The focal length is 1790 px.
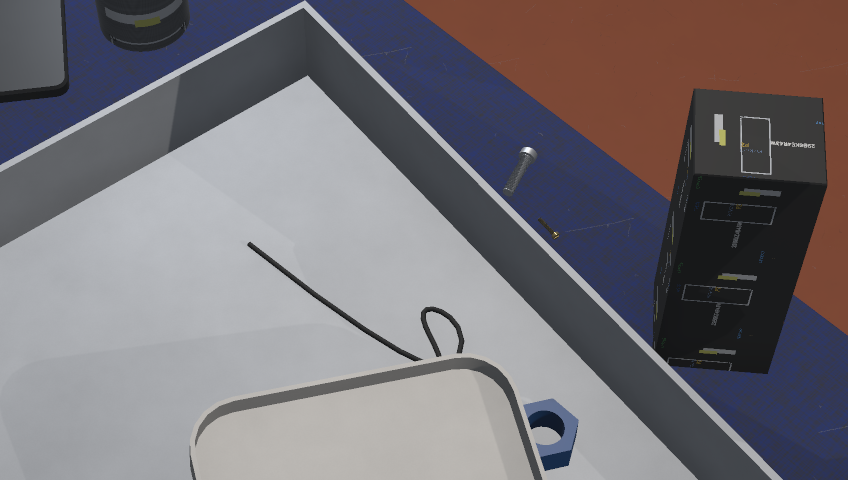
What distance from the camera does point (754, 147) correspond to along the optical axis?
3.356 feet

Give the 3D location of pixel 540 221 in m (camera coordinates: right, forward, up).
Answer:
(0.081, 1.239, 0.013)

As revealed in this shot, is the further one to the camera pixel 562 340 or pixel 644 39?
pixel 644 39

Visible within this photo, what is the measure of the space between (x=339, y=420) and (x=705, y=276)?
9.44 inches

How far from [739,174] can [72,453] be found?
0.450m

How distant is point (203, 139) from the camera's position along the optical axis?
1279 mm

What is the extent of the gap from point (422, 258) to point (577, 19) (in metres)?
1.358

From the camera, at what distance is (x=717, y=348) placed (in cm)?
115.3

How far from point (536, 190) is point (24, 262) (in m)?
0.356

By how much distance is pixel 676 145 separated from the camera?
238.9 cm

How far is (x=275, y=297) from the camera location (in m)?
1.200

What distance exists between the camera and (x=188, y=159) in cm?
126.8

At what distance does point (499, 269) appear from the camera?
120.9cm

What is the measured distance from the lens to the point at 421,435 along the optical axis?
3.600 ft

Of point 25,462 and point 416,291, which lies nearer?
point 25,462

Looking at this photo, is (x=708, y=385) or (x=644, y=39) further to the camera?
(x=644, y=39)

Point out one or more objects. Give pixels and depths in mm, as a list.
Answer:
- nut (560, 424): 1130 mm
- bolt (520, 169): 1258 mm

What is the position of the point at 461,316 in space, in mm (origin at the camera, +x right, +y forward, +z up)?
(25, 1193, -51)
